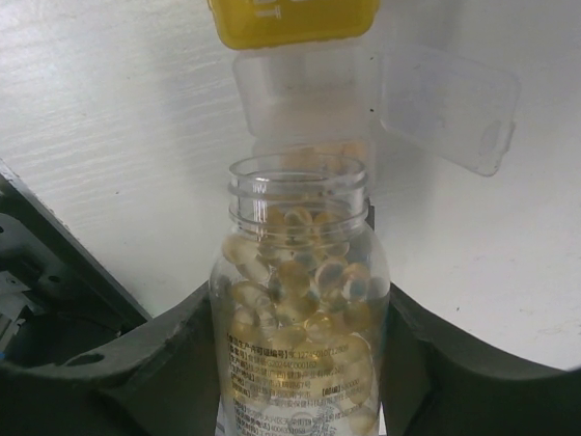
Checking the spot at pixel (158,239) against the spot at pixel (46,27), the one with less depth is the spot at pixel (46,27).
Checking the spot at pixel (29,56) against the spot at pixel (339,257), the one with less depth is the spot at pixel (339,257).
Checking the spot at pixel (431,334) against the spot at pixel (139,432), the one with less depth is the spot at pixel (139,432).
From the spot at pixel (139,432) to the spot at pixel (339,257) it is 5.6 cm.
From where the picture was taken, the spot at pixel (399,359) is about 10.0 cm away.
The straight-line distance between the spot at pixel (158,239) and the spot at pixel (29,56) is 9.1 cm.
